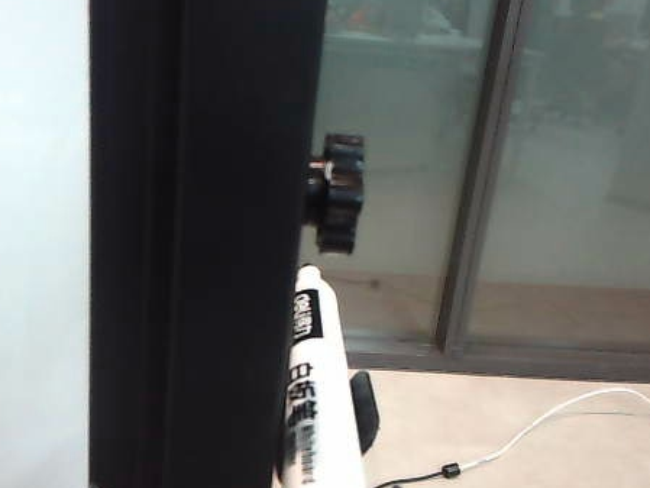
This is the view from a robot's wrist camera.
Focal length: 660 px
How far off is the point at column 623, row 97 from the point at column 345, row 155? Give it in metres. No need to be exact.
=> About 1.5 m.
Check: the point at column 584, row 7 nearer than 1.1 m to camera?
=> No.
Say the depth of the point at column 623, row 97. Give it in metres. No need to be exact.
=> About 1.4 m.
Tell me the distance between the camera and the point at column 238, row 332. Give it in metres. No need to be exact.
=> About 0.1 m.
